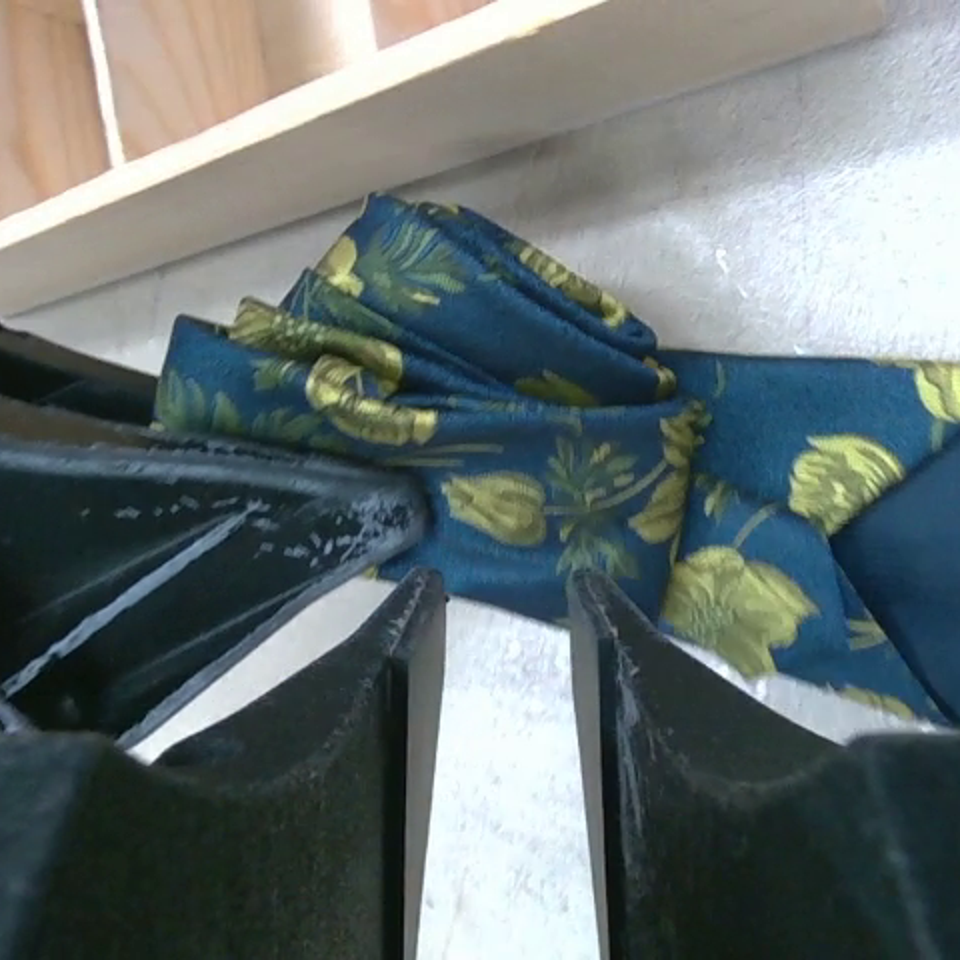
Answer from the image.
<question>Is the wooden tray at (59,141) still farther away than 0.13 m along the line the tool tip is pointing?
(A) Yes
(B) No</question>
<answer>(A)</answer>
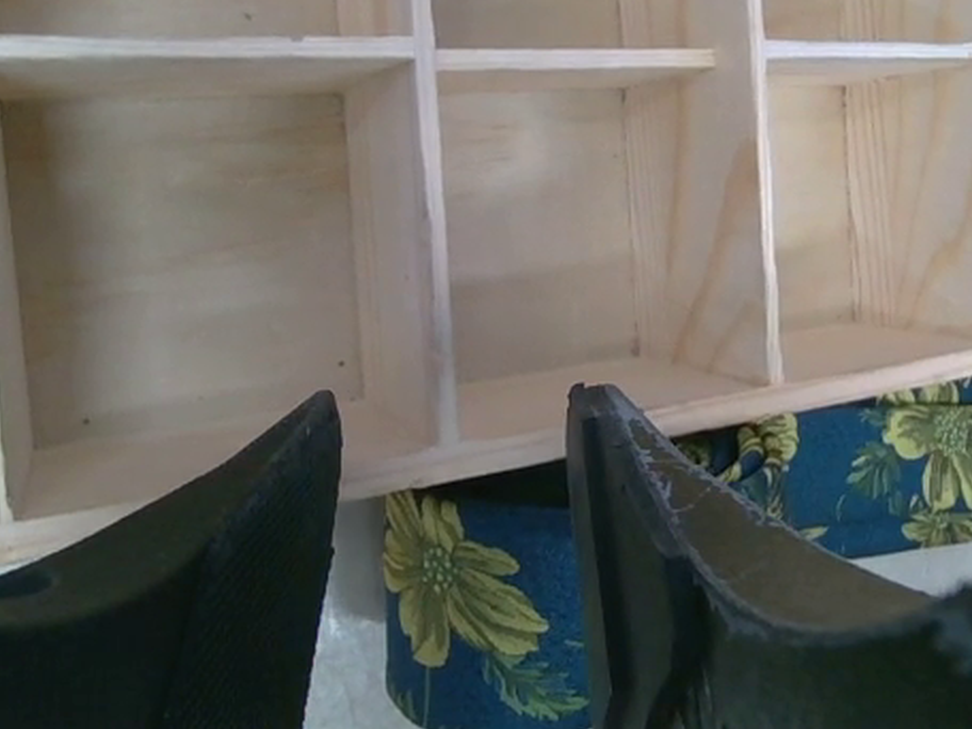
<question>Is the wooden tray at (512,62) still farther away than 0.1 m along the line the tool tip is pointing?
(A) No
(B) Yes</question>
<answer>(A)</answer>
